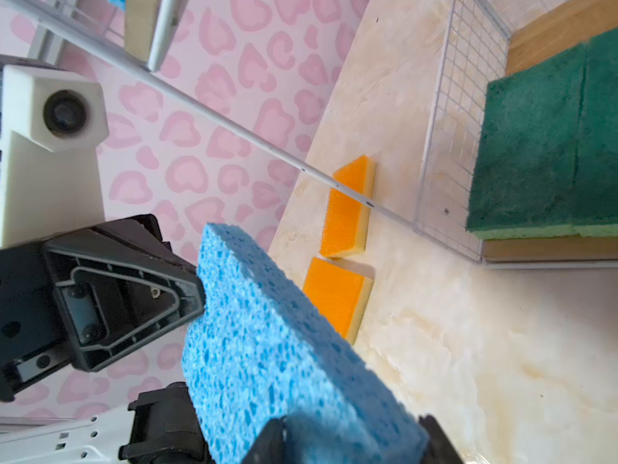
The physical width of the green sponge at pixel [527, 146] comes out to 6.7cm.
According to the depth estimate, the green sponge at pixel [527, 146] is 22.4cm from the camera.
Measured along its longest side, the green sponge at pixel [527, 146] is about 11.6cm.
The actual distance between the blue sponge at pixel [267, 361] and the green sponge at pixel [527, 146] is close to 20.9cm.
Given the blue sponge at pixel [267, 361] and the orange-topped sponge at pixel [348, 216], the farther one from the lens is the orange-topped sponge.
